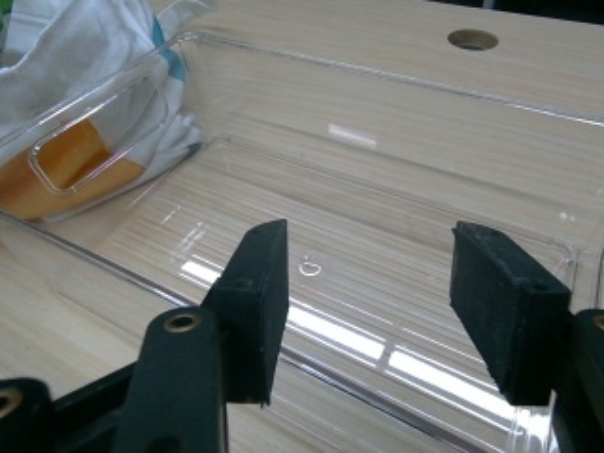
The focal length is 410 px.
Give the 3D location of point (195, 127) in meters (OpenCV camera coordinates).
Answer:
(-0.077, -0.072, 0.305)

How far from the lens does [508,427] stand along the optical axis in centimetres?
16.1

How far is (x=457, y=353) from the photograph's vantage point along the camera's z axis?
184mm

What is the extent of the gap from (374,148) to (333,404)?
0.181m

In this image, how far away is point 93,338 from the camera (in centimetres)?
21.1

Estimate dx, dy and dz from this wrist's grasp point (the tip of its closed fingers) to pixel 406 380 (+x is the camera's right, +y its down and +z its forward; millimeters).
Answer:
(29, 62, 68)

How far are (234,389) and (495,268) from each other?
0.181 feet

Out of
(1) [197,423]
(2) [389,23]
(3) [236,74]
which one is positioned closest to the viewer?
(1) [197,423]

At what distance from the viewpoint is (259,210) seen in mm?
260

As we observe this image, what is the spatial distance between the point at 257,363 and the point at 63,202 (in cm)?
23.1

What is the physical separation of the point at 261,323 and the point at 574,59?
41.6cm

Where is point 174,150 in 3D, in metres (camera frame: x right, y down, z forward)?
(-0.087, -0.053, 0.291)

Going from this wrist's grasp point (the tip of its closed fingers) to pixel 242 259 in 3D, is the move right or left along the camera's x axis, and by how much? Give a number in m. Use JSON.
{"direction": "left", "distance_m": 0.030}

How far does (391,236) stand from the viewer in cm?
23.6

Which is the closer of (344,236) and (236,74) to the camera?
(344,236)

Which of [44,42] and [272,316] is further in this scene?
[44,42]

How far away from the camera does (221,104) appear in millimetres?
348

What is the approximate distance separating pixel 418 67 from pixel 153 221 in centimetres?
26.5

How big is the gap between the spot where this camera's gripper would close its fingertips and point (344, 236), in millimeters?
128

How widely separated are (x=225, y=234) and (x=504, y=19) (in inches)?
15.18

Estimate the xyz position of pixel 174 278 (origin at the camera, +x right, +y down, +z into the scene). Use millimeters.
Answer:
(-69, 29, 232)

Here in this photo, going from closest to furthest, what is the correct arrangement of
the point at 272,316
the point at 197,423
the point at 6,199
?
the point at 197,423 < the point at 272,316 < the point at 6,199

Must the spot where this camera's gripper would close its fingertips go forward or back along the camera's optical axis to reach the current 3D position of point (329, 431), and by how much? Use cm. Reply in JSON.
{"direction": "forward", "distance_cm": 5.8}

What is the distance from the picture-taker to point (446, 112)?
31.5 centimetres

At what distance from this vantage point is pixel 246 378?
76mm

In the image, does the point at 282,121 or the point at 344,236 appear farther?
the point at 282,121

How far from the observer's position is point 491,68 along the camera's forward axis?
1.158 feet
